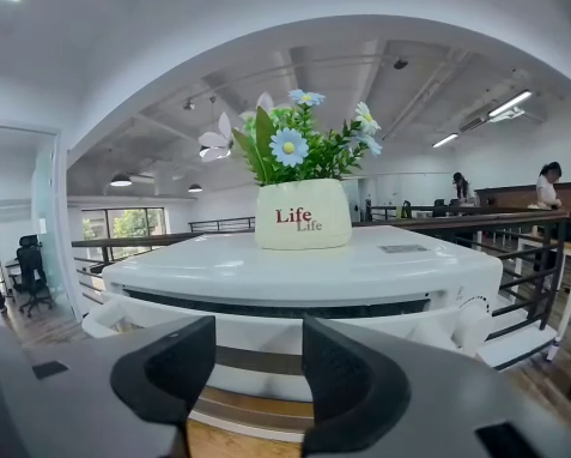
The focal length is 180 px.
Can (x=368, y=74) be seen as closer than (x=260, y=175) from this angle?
No

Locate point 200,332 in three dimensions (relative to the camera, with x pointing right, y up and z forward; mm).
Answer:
(-40, -51, 74)

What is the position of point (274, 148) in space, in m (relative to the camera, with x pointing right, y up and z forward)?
(-0.009, 0.075, 0.159)

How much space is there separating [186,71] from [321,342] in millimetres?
1814

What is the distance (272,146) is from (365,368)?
0.552 ft

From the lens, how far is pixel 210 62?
3.350 feet

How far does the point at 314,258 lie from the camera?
17.5 centimetres

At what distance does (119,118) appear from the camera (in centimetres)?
129.2

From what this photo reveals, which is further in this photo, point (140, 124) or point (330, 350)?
point (140, 124)

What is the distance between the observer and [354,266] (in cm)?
14.6

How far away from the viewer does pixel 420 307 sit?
138 mm

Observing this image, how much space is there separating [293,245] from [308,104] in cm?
14.9

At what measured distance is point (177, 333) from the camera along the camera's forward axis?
0.210 ft

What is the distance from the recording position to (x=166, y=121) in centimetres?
309.9

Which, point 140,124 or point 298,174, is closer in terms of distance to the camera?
point 298,174

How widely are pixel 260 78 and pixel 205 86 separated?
0.983 m

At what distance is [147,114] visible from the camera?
8.738 feet
